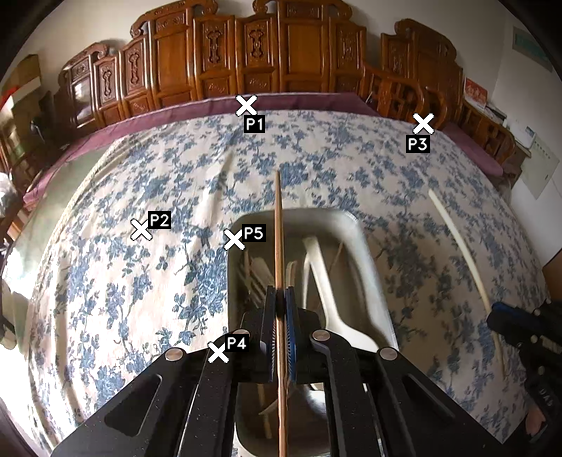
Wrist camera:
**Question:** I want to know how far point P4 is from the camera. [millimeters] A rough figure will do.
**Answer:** 69 millimeters

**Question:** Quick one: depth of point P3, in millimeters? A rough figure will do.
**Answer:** 625 millimeters

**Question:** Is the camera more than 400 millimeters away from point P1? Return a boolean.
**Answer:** True

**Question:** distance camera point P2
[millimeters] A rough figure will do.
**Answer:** 261 millimeters

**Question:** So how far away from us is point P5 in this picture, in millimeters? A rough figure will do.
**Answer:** 196 millimeters

